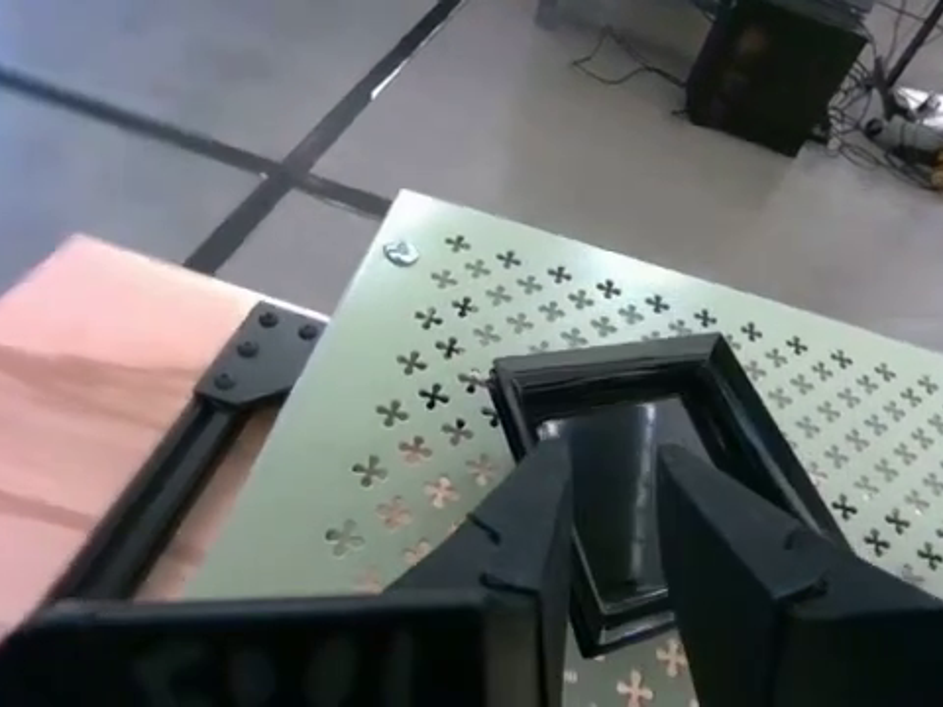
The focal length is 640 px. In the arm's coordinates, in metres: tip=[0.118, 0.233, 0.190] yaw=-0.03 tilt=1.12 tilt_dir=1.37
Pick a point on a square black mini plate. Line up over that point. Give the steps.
Square black mini plate: pixel (625, 399)
Going straight down, the gripper lands at: (550, 563)
Offset right in the picture ≈ 0.012 m
Offset up in the picture ≈ 0.035 m
Picture right, in the arm's axes = (cos(yaw), sin(yaw)) = (cos(-0.03), sin(-0.03)) = (1.000, -0.030)
Picture up, in the arm's axes = (-sin(yaw), cos(yaw)) = (0.030, 1.000)
Move = offset right × picture right + offset up × picture up = 0.012 × (1.000, -0.030) + 0.035 × (0.030, 1.000) = (0.013, 0.035) m
Goal = tip + move = (0.118, 0.233) + (0.013, 0.035) = (0.131, 0.268) m
Distance to move = √(0.013² + 0.035²) = 0.037 m
Lined up before the move (within 0.02 m)? 0.037 ≥ 0.02, so no
